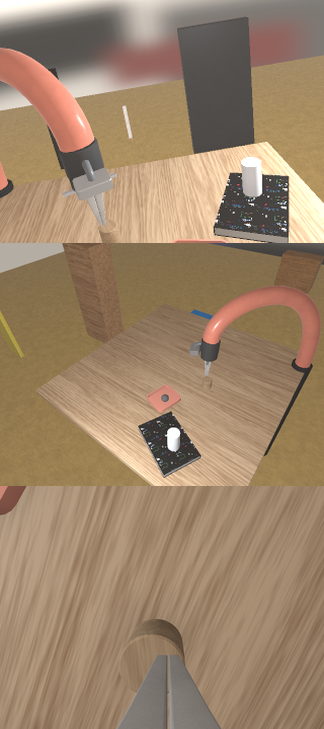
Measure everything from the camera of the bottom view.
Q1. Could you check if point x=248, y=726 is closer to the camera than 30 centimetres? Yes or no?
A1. yes

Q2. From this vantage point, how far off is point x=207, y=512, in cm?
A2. Point x=207, y=512 sits about 16.9 centimetres away.

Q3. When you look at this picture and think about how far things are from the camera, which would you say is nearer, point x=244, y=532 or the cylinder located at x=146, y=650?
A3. It's the cylinder located at x=146, y=650.

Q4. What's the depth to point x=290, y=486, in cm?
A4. That's 16.3 centimetres.

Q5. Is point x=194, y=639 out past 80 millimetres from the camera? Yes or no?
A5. yes

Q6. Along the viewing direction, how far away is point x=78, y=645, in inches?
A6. I'd say 7.6 inches.

